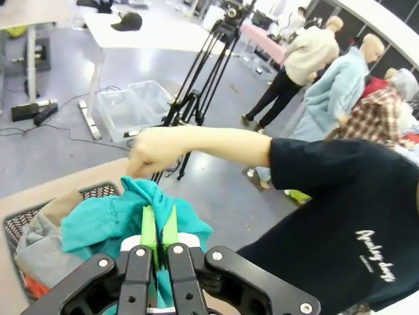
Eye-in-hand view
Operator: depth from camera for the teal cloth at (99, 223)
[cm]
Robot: 14 cm
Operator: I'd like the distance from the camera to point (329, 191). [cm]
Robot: 46 cm
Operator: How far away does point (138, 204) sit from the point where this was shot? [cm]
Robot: 14 cm
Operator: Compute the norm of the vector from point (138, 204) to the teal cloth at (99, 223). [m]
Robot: 0.03 m
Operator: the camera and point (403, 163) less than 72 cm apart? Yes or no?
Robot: Yes
